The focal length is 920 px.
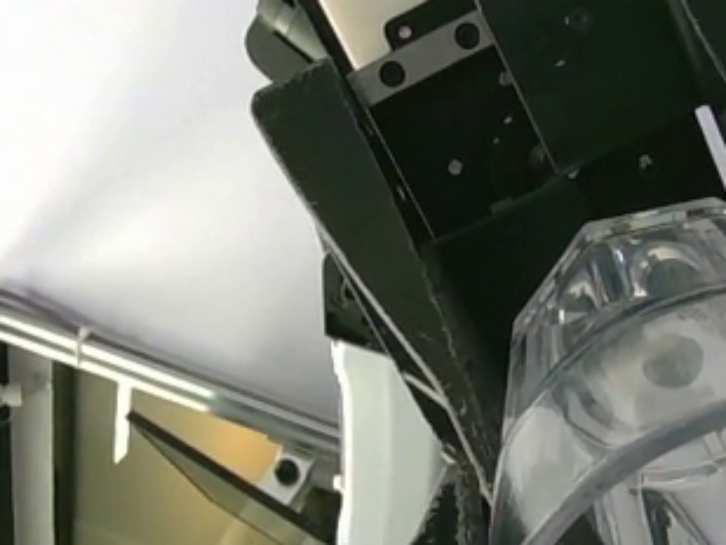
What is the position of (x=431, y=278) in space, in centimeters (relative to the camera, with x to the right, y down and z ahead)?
(1.5, 0.1, 19.9)

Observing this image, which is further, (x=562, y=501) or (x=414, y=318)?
(x=414, y=318)

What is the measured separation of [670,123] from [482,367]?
0.274ft

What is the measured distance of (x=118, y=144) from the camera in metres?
0.84

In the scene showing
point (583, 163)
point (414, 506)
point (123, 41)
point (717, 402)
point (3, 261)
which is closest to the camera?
point (717, 402)

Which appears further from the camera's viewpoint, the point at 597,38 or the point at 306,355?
the point at 306,355

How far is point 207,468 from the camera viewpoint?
0.76 m

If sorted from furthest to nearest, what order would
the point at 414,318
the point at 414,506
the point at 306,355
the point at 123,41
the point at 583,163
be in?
the point at 306,355 > the point at 123,41 > the point at 414,506 > the point at 583,163 > the point at 414,318

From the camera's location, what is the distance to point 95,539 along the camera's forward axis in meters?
3.61

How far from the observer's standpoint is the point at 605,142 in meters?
0.21

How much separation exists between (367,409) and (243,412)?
0.50 m

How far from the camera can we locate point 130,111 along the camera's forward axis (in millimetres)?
825

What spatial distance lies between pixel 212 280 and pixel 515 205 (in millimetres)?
673

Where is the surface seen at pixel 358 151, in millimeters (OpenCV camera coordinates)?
(0, -26, 207)

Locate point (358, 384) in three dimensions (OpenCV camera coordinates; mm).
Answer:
(-1, 49, 403)

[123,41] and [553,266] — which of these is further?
[123,41]

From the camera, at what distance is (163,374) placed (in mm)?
915

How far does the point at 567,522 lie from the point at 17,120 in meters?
0.85

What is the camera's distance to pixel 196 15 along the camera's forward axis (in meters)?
0.76

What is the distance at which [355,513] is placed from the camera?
0.46 meters

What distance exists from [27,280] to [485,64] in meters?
0.81

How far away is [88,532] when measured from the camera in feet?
11.84

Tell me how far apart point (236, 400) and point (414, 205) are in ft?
2.27
